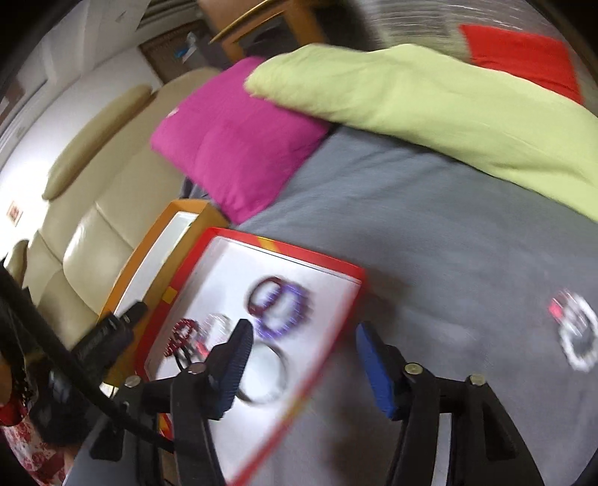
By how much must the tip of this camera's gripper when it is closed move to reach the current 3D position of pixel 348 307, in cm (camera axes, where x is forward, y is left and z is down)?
(4.9, -3.5, -0.2)

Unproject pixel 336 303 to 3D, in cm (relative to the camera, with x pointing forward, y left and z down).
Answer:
(20.8, -3.1, 3.6)

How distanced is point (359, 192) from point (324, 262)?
126mm

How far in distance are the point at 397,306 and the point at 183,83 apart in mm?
964

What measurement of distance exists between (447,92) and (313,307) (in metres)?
0.31

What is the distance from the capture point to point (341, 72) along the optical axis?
233 millimetres

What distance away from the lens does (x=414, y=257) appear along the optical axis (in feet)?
0.67

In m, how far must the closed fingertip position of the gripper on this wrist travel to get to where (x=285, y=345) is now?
0.09

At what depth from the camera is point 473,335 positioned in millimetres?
144

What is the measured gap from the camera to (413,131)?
0.24 meters

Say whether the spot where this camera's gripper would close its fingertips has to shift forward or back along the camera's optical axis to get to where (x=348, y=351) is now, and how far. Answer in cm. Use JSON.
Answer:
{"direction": "forward", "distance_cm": 5.2}

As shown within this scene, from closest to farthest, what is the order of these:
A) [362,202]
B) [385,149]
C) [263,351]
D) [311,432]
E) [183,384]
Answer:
[183,384] → [311,432] → [263,351] → [362,202] → [385,149]

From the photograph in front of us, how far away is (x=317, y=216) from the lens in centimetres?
29.0

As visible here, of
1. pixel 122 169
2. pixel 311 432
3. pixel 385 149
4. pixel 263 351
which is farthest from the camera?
pixel 122 169

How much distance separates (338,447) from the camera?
13.6 cm

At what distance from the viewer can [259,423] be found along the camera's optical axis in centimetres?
16.9

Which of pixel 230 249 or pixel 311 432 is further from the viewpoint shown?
pixel 230 249

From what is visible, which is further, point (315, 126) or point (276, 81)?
point (315, 126)

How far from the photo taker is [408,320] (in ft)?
0.58

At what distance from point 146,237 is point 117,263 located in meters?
0.11

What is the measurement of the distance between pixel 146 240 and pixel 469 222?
57.4 centimetres

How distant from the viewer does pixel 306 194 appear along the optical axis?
313 millimetres

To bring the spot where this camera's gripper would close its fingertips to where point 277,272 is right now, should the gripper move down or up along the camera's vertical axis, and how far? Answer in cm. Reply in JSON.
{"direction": "up", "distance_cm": 2.6}

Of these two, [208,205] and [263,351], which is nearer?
[263,351]

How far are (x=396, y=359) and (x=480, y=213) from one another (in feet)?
0.71

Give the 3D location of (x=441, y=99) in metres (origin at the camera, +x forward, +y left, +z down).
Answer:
(0.188, -0.169, -0.200)

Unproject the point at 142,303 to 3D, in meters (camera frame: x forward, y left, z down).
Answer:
(0.194, 0.166, 0.041)
